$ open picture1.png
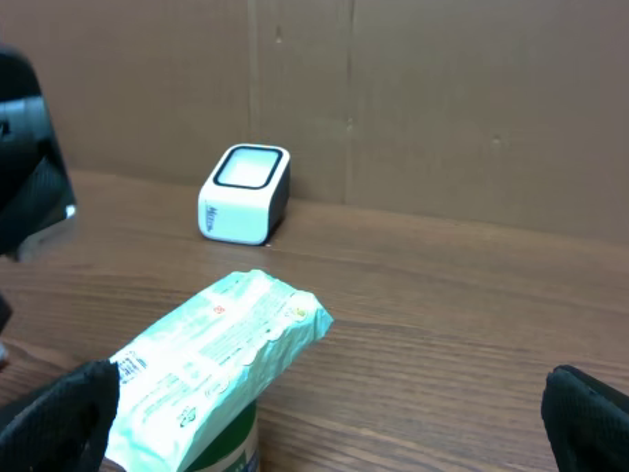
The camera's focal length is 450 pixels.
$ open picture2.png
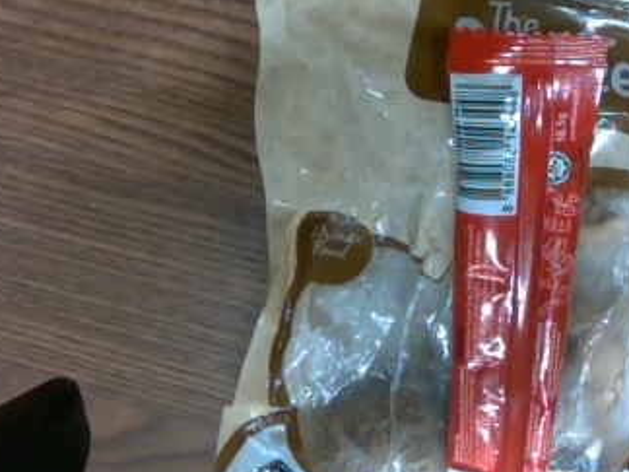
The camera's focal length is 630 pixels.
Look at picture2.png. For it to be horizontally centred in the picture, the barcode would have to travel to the left.
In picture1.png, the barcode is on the left.
